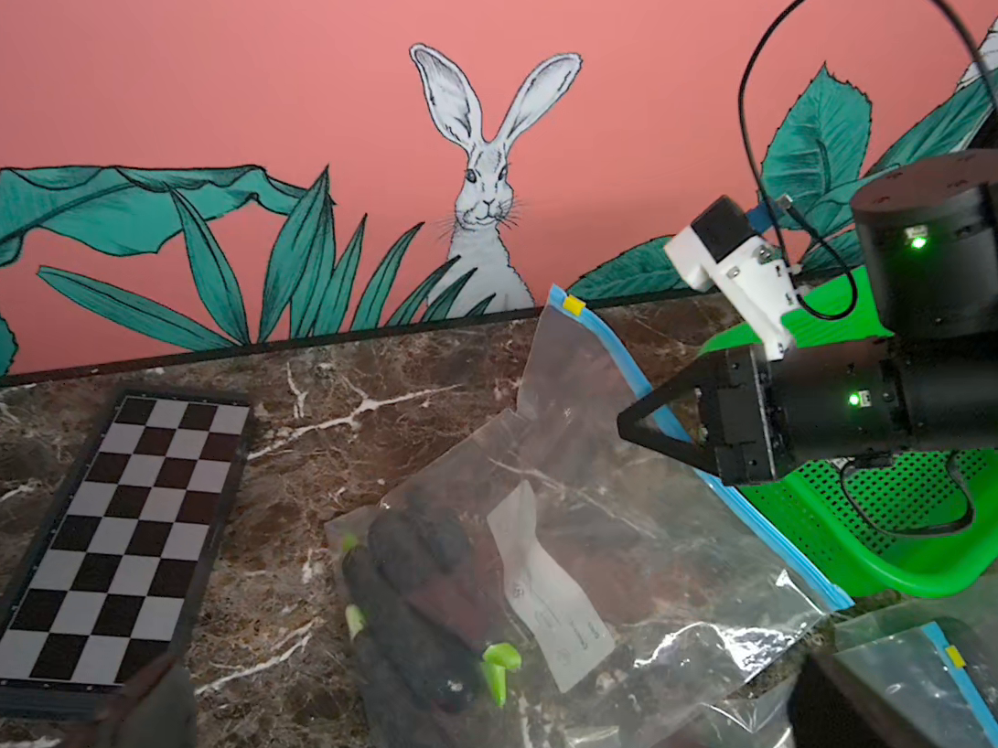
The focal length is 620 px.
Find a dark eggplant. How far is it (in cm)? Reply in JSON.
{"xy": [434, 661], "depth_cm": 45.0}
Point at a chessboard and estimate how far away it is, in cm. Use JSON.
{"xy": [98, 608], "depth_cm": 43.9}
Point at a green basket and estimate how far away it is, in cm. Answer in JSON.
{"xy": [830, 543], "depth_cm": 49.3}
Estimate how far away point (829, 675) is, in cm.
8.5
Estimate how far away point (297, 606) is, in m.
0.491
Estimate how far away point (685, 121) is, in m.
0.677
